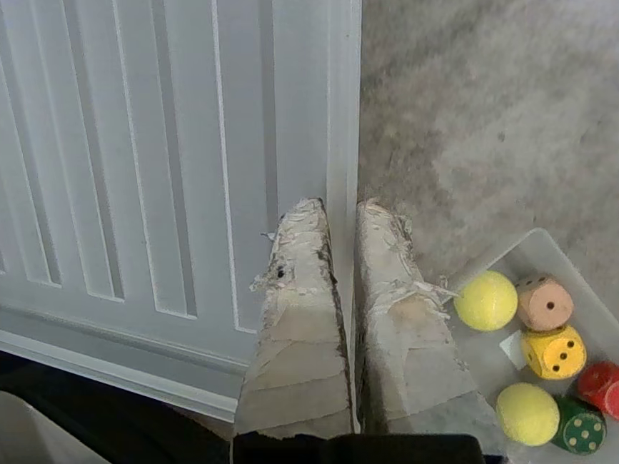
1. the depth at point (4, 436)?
I'd estimate 11.7 in.
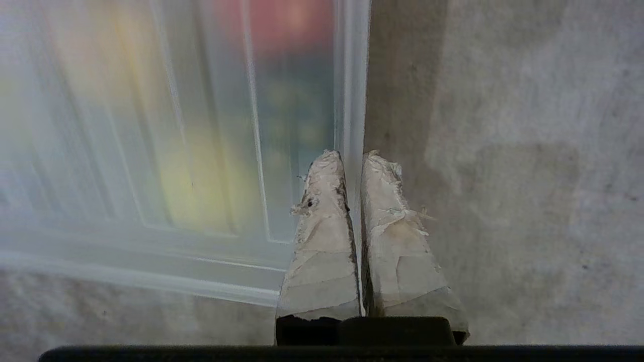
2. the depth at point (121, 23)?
I'd estimate 7.7 in.
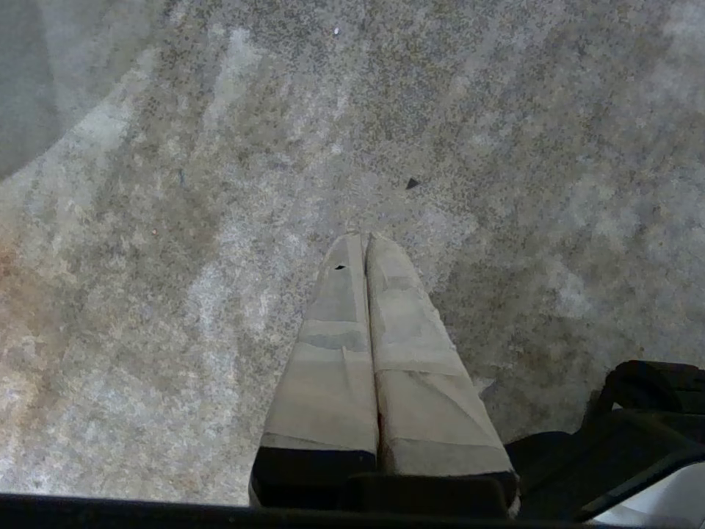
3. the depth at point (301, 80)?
I'd estimate 19.6 in.
